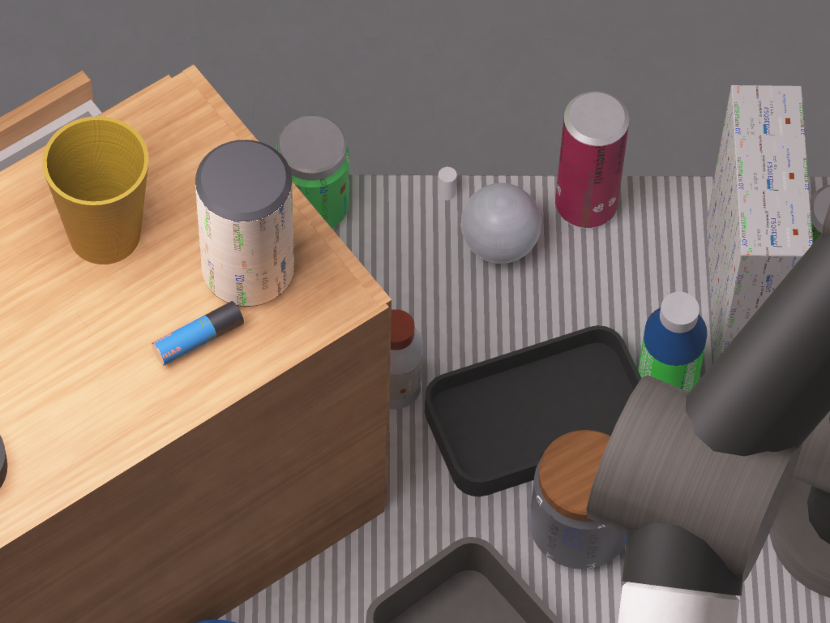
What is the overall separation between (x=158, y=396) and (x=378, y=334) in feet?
0.562

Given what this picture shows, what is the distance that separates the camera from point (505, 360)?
258.1cm

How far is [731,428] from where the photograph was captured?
1.964 m

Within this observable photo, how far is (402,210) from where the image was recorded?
2677 mm

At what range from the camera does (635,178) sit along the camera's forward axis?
269.8 centimetres

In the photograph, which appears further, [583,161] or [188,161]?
[583,161]

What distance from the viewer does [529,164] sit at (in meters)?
3.486

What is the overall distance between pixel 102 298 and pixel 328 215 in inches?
16.45

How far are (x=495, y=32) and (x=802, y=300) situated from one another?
5.454 feet

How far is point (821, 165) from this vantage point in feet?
11.458

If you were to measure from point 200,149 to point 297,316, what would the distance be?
159mm

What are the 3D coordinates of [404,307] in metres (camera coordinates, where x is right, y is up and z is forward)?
(-0.008, 0.004, 2.629)

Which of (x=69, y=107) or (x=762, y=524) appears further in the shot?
(x=69, y=107)

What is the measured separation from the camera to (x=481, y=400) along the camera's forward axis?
258.2 cm

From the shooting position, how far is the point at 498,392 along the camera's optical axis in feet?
8.484

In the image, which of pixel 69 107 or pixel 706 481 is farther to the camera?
pixel 69 107

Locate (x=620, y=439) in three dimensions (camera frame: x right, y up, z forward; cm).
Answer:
(12.8, -7.9, 197.5)
